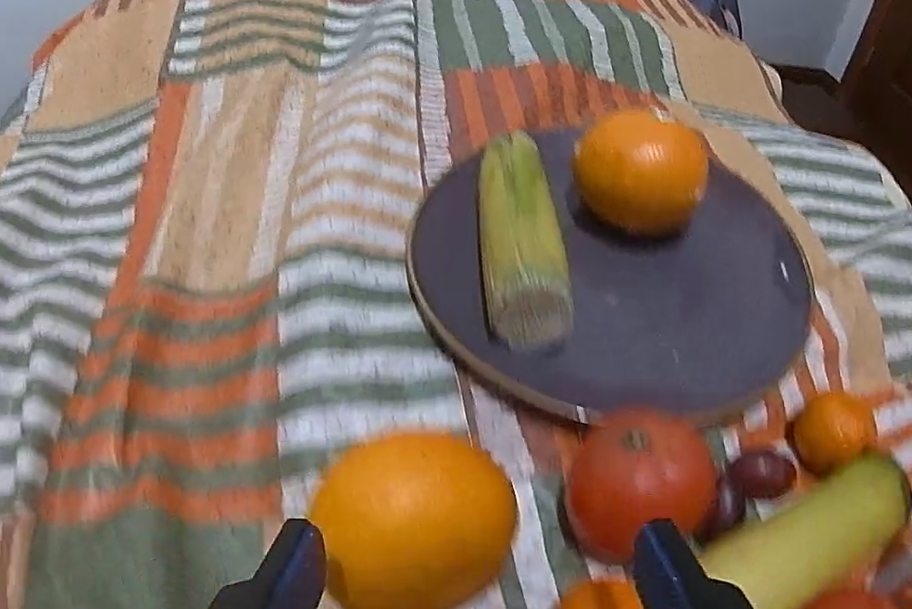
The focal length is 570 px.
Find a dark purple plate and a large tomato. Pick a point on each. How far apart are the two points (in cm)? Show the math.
Dark purple plate: pixel (693, 322), depth ≈ 24.7 cm
Large tomato: pixel (643, 468), depth ≈ 16.5 cm
Offset in the image plane ≈ 7.2 cm
Depth offset = 24.7 − 16.5 = 8.2 cm
Distance = √(offset in the image plane² + depth offset²) = √(7.2² + 8.2²) = 10.9 cm
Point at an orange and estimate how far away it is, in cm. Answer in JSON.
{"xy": [637, 167], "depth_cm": 23.9}
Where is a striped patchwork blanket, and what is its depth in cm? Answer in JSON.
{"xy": [158, 313], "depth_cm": 22.9}
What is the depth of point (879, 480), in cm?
16.7
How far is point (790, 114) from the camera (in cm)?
158.5
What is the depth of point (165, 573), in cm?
16.3
